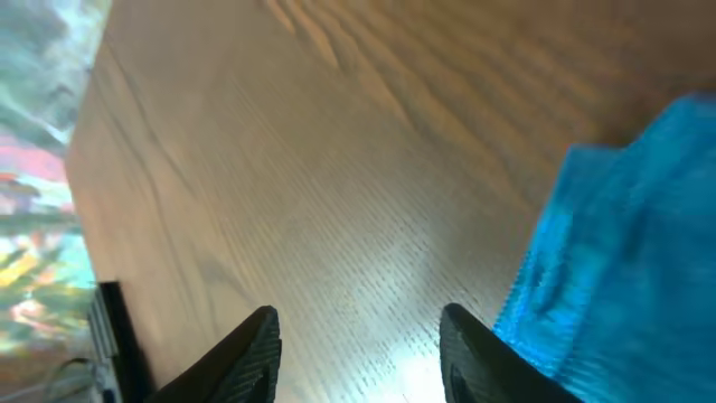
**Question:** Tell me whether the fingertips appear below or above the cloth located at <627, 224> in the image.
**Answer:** Below.

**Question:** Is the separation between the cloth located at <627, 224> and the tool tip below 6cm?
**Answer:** Nope.

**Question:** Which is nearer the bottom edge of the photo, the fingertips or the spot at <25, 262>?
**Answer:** The fingertips.

